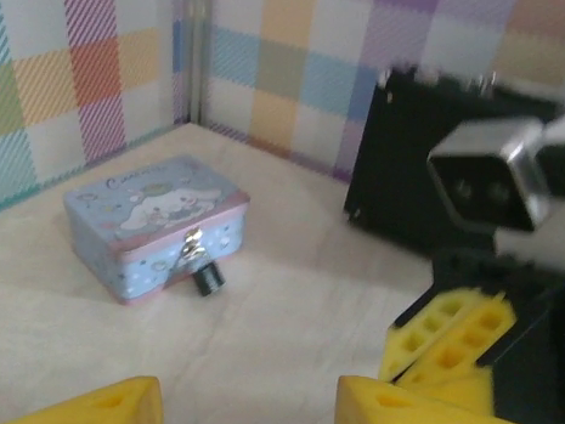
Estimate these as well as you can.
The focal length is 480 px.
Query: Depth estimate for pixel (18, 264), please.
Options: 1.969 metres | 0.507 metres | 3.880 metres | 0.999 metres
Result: 0.507 metres
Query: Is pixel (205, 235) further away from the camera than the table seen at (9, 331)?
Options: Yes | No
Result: Yes
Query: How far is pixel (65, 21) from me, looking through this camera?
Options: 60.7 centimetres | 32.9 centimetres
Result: 60.7 centimetres
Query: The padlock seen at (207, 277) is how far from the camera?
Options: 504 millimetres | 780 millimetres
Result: 504 millimetres
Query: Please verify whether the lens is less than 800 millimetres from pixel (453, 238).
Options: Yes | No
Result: Yes
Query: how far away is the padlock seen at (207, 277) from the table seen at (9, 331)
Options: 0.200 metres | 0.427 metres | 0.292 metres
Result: 0.200 metres
